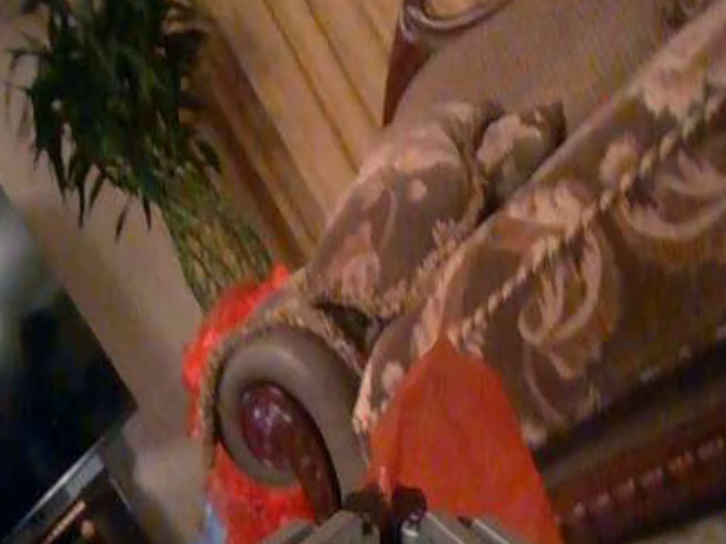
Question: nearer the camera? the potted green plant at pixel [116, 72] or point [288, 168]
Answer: the potted green plant at pixel [116, 72]

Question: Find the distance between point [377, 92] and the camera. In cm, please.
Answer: 235 cm

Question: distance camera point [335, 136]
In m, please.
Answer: 2.48 m

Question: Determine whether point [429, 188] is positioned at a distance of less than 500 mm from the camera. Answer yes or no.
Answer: no

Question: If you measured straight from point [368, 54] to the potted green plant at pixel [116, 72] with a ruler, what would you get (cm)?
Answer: 99 cm

